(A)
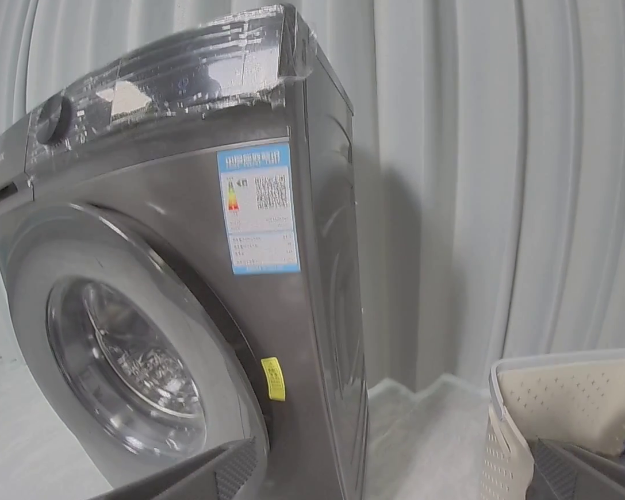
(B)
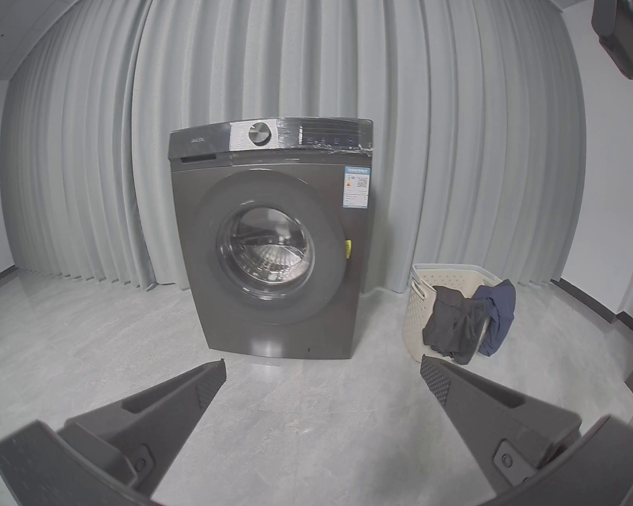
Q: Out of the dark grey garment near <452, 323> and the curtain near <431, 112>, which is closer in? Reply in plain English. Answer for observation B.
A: It looks like the dark grey garment is nearer.
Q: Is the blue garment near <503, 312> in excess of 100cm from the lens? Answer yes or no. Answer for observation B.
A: No.
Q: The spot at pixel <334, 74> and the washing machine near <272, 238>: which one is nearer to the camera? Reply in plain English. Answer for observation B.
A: The washing machine near <272, 238> is closest.
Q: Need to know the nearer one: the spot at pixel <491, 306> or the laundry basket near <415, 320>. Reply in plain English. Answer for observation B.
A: The spot at pixel <491, 306> sits closer.
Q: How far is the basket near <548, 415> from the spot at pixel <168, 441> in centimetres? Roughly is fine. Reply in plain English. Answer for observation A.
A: Looks like 74cm.
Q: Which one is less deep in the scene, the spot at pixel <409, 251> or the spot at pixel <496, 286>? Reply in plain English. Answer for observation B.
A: The spot at pixel <496, 286> is nearer the lens.
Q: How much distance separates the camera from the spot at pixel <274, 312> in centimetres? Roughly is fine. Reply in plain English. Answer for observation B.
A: Somewhere near 68cm.
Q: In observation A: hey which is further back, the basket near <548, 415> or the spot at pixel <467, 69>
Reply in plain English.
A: The spot at pixel <467, 69> is the farther one.
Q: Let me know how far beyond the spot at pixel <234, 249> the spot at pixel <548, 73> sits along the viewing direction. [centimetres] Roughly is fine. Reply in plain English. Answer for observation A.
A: 31cm, approximately.
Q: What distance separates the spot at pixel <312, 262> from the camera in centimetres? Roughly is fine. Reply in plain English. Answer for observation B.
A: About 60cm from the camera.
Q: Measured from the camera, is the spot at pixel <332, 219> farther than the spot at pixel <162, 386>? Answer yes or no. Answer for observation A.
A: No.
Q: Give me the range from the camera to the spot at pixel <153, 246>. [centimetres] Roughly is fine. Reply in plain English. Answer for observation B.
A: Somewhere near 116cm.
